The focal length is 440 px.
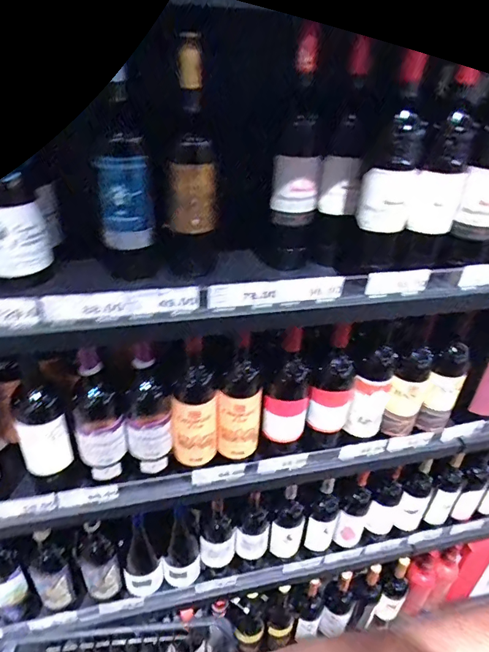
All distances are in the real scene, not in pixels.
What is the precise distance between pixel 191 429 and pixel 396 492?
0.553m

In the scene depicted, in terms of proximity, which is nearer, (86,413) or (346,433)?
(86,413)

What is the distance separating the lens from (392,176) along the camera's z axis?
1.850 ft

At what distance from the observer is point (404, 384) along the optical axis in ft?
2.518

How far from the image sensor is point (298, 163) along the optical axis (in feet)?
1.955

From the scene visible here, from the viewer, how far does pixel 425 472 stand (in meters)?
0.974

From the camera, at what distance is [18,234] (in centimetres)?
56.1

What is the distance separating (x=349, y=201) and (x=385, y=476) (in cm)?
62.8

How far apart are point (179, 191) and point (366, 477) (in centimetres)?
71.9

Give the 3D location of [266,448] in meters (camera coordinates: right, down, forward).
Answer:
(0.040, 0.220, 0.798)

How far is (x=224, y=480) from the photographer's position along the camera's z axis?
0.775m

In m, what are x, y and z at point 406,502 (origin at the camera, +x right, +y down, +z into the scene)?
(0.372, 0.405, 1.017)

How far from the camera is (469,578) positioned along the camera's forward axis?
4.013 ft

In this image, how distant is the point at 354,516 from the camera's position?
0.993m

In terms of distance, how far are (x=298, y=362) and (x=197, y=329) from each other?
0.179 metres

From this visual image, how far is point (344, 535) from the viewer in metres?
1.021

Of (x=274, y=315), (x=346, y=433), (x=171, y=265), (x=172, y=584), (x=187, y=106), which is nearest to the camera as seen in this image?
(x=187, y=106)

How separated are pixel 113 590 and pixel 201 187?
806 millimetres

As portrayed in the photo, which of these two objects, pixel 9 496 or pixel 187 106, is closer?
pixel 187 106

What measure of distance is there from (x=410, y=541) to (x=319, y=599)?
278 millimetres

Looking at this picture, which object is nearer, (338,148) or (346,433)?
(338,148)

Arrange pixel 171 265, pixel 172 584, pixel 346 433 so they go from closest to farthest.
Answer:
pixel 171 265 → pixel 346 433 → pixel 172 584

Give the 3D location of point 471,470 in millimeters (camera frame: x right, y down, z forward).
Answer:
(525, 335, 1024)
